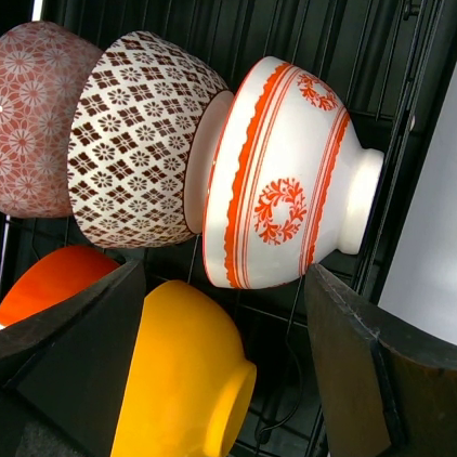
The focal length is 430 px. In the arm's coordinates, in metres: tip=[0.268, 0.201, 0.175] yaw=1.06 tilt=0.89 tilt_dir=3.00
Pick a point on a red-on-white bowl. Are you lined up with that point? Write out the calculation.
Red-on-white bowl: pixel (295, 178)
Where the gripper would land if lowered vertically: (252, 261)
Offset right in the picture: about 0.018 m
Offset up in the picture: about 0.033 m
Picture right, in the arm's axes = (cos(yaw), sin(yaw)) = (cos(1.06), sin(1.06)) = (0.489, 0.872)
Picture up, in the arm's axes = (-sin(yaw), cos(yaw)) = (-0.872, 0.489)
Move = offset right * picture right + offset up * picture up = 0.018 * (0.489, 0.872) + 0.033 * (-0.872, 0.489) = (-0.020, 0.032) m
Target = tip + move = (0.268, 0.201) + (-0.020, 0.032) = (0.248, 0.233) m
Distance to move = sqrt((-0.020)^2 + 0.032^2) = 0.038 m
Lined up (within 0.02 m)? 0.038 >= 0.02, so no
